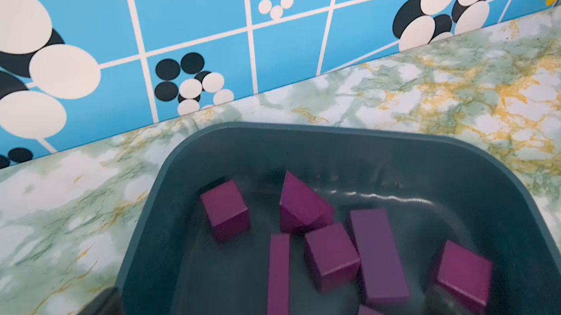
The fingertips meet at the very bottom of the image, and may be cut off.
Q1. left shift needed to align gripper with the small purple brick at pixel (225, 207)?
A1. yes

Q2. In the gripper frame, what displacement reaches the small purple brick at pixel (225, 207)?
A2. left 0.030 m / down 0.078 m / forward 0.129 m

